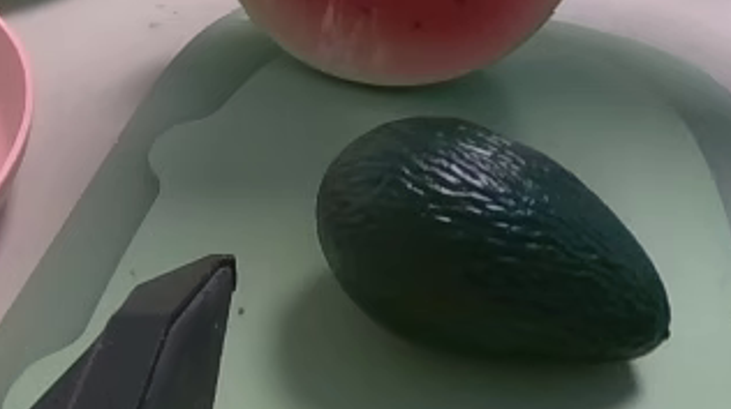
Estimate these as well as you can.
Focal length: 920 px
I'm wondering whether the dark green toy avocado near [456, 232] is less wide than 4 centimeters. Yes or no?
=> No.
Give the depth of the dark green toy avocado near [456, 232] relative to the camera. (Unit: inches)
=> 9.0 inches.
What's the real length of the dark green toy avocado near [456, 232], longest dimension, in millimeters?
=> 99 millimeters.
